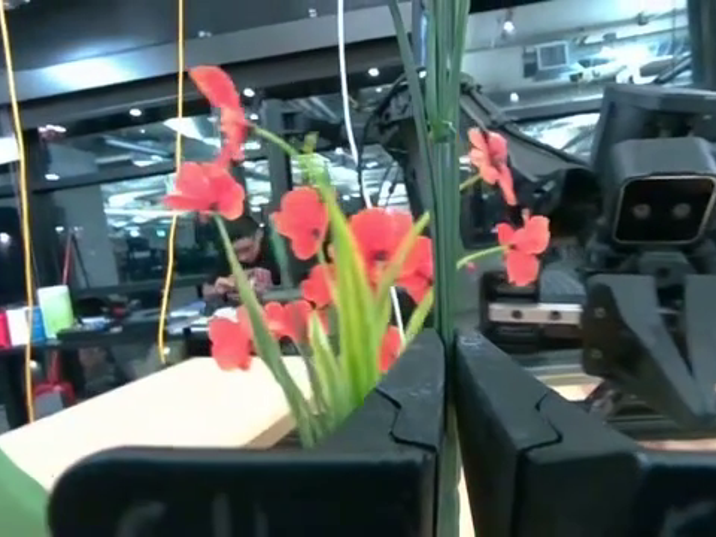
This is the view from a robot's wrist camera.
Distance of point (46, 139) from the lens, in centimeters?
340.9
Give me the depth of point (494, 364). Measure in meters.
0.085
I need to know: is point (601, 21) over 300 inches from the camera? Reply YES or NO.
NO.
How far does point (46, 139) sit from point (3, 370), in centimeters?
195.5
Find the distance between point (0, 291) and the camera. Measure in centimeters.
340.2
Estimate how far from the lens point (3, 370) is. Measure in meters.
2.091
